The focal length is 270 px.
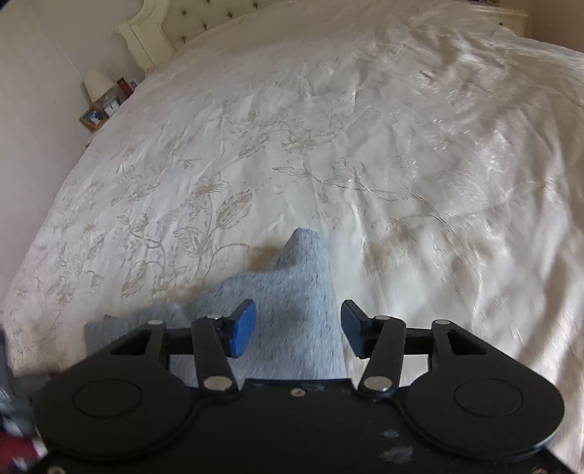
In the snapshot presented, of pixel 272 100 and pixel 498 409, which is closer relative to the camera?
pixel 498 409

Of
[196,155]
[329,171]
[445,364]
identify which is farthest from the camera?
[196,155]

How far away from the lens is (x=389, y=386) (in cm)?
5.6

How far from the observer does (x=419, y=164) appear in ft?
0.934

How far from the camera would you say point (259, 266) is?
0.279m

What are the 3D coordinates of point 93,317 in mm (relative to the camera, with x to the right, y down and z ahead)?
(-308, 104, 312)

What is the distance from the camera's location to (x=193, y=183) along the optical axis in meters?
0.398

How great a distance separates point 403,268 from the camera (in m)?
0.231

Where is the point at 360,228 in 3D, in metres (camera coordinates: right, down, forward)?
(0.062, -0.020, 0.266)

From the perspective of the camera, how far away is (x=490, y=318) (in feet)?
0.583

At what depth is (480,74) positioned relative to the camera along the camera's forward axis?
314 millimetres

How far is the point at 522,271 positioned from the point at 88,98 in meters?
2.318

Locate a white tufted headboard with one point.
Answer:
(175,26)

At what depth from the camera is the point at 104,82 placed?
1220mm

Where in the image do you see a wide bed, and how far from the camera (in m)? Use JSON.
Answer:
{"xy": [328, 145], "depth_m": 0.341}

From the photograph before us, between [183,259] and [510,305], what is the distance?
357 mm

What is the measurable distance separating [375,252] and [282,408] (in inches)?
8.38

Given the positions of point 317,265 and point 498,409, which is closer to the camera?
point 498,409

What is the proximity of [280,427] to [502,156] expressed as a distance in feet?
1.160
